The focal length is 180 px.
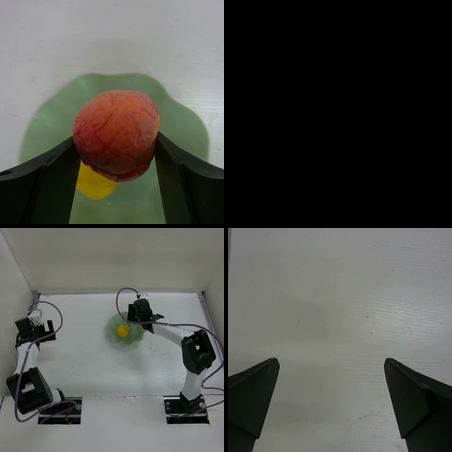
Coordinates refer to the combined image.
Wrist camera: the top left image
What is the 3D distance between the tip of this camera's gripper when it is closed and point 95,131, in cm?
4.0

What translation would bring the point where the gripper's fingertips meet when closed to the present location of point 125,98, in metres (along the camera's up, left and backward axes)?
(0.029, -0.004, 0.026)

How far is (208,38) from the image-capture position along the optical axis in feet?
0.790

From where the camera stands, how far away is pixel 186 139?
19.5 centimetres

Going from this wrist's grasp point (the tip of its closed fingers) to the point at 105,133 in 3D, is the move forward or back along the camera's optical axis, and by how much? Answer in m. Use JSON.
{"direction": "back", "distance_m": 0.038}

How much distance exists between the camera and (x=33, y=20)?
12.50 inches

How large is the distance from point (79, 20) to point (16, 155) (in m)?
0.239

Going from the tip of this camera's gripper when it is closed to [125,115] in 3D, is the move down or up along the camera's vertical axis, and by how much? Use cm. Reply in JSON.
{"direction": "up", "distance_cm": 1.8}

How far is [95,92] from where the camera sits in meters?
0.225

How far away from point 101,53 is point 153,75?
8.6cm

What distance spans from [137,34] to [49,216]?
0.253 metres

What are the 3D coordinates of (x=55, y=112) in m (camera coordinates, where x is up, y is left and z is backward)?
(0.000, 0.072, -0.241)

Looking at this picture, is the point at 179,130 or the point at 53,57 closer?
the point at 179,130

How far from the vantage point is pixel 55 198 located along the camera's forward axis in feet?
0.281

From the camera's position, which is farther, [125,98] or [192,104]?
[192,104]

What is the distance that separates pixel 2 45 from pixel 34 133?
190 mm

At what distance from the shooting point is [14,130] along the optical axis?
30.9cm

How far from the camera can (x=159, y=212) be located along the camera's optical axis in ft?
0.730

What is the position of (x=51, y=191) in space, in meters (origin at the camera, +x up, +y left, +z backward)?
(-0.035, 0.027, -0.081)

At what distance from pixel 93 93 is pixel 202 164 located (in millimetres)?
166

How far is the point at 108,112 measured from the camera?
115 mm

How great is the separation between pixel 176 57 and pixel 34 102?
0.230 metres

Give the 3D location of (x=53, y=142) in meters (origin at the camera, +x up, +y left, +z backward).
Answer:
(-0.042, 0.080, -0.256)

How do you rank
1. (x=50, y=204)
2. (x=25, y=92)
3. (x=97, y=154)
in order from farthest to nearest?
(x=25, y=92) → (x=97, y=154) → (x=50, y=204)

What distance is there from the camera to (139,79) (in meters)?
0.207

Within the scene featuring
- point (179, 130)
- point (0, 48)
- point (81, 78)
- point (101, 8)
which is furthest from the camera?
point (0, 48)

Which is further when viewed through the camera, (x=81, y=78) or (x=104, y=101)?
(x=81, y=78)
